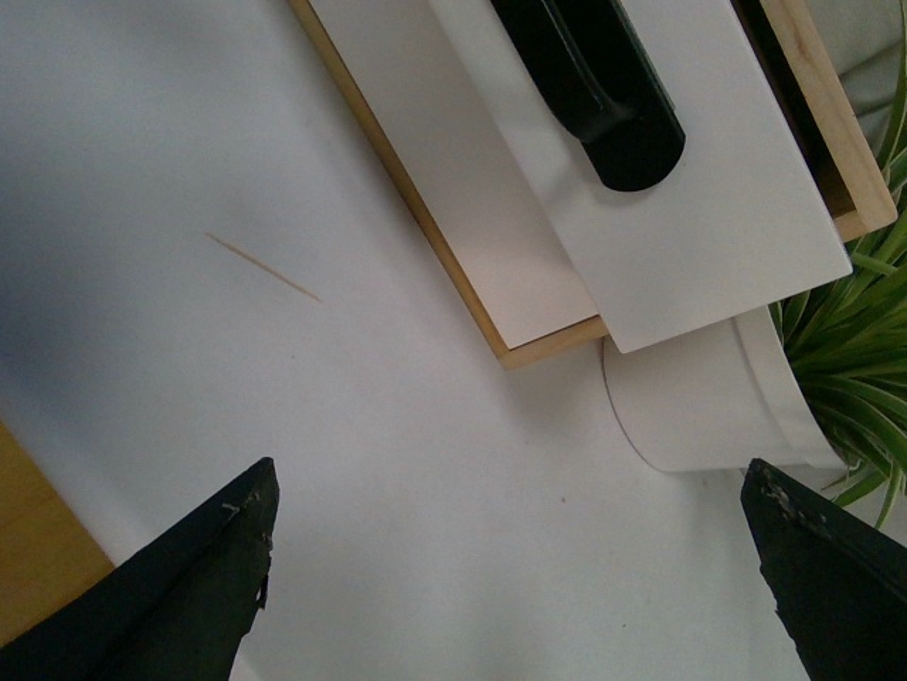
### Work out how far the gripper fingertips are from the white pot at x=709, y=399. Measure in centimeters.
33.2

